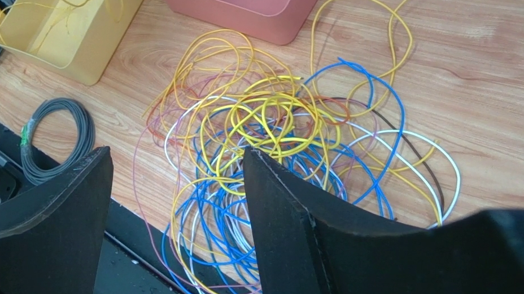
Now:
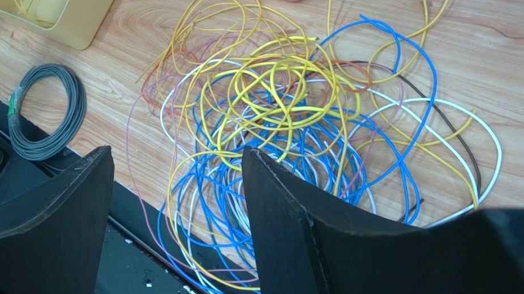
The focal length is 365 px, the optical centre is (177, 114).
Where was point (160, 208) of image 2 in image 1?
[164, 231]
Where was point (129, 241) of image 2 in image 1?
[135, 262]
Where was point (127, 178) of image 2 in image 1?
[134, 203]
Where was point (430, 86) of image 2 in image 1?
[399, 119]
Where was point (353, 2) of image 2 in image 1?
[332, 46]
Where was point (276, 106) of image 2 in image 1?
[268, 137]
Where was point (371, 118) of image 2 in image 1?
[350, 147]
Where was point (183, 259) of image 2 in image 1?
[186, 277]
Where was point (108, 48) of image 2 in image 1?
[115, 84]
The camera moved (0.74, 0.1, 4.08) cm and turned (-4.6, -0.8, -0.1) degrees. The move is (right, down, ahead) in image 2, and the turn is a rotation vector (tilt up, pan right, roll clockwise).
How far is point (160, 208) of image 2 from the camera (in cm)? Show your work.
Same point in image 1: (164, 231)
Lens distortion: small
With the camera's turn undone = (164, 231) rotated by (4.6, 0.8, 0.1) degrees = (169, 199)
Shift in x = 169 - 160 = 9 px, too small to triangulate
Depth by eye ≈ 34.4 cm
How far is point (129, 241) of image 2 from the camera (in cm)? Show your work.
Same point in image 1: (135, 262)
Lens distortion: small
With the camera's turn undone = (135, 262) rotated by (4.6, 0.8, 0.1) degrees = (141, 229)
Shift in x = 141 - 129 = 12 px
Pixels from centre = 141 - 177 = -36 px
Depth = (focal length * move right - pixels from centre * move ahead) / shift = (365 * 0.74 - (-36) * 4.08) / 12 = (270.1 - (-146.88)) / 12 = 416.98 / 12 = 34.7 cm
